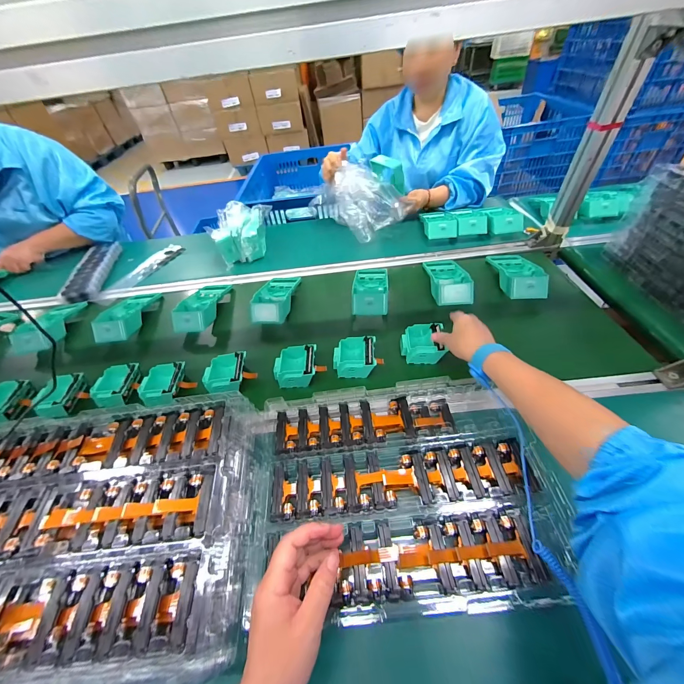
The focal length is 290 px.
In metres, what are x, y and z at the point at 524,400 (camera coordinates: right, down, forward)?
(0.226, 0.072, 0.358)

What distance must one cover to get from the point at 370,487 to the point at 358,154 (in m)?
1.124

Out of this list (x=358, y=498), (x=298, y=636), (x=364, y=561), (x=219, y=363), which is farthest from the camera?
(x=219, y=363)

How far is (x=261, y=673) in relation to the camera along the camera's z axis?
0.225 metres

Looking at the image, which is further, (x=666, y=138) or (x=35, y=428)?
(x=666, y=138)

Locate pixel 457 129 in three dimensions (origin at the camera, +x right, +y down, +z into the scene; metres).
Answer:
(0.376, -0.689, 0.939)

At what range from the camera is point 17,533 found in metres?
0.326

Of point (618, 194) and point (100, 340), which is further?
point (618, 194)

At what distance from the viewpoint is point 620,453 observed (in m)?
0.254

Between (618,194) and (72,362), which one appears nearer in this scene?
(72,362)

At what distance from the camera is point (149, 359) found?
2.053 ft

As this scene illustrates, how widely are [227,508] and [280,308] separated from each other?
0.412m

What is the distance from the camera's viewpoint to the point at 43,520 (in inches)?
13.01

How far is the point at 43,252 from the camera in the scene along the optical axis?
0.943m

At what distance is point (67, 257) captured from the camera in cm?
101.3

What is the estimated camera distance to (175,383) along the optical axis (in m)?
0.537

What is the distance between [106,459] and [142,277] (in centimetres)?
68.7

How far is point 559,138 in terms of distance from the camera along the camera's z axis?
1.586 m

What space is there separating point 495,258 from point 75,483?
93.2cm

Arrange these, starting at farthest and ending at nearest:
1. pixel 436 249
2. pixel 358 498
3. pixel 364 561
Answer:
pixel 436 249 > pixel 358 498 > pixel 364 561

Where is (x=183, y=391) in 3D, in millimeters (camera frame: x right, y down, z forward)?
(-311, 97, 566)

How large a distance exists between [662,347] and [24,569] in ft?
3.430

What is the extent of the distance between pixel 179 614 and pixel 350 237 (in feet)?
3.018
